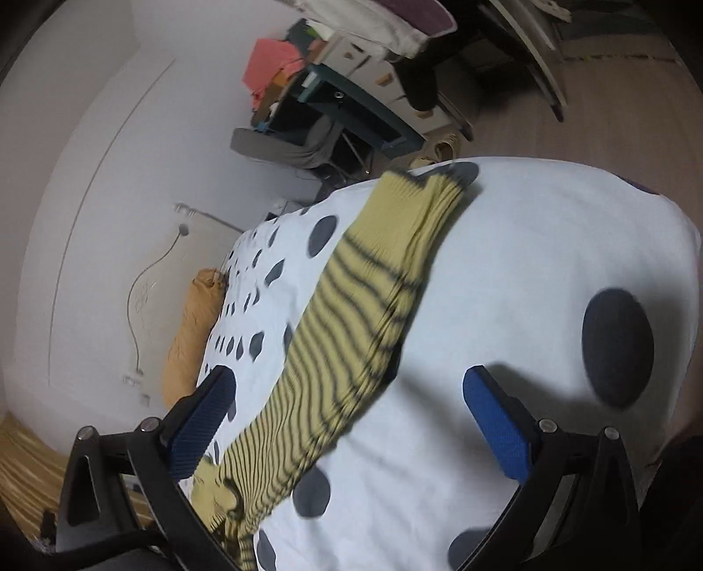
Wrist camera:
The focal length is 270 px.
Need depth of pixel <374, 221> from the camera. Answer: Roughly 20.5 centimeters.
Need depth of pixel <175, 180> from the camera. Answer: Roughly 156.2 centimeters.
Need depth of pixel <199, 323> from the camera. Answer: Roughly 112.8 centimeters.
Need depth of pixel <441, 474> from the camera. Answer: Roughly 11.0 centimeters.
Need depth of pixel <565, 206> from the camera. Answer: Roughly 10.8 centimeters.
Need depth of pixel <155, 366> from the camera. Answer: Roughly 162.7 centimeters.
